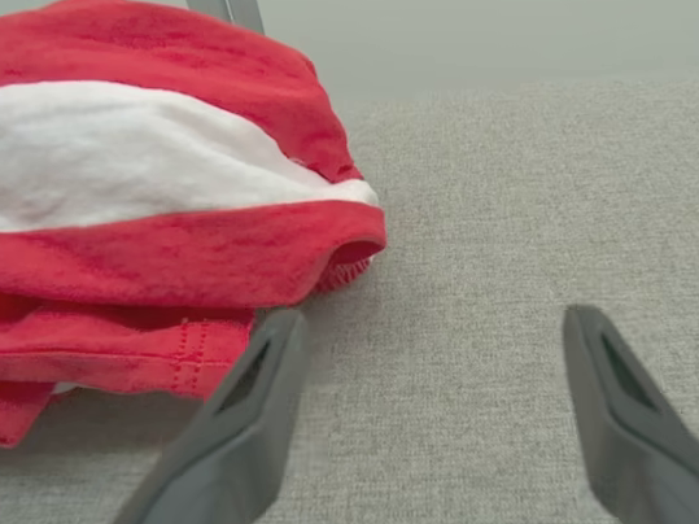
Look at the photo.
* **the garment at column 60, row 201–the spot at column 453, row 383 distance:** 12 cm
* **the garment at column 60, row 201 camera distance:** 17 cm
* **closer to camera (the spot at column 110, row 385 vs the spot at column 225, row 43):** the spot at column 110, row 385
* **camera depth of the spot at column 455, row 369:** 20 cm
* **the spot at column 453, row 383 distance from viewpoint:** 20 cm
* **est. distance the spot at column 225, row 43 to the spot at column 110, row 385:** 11 cm
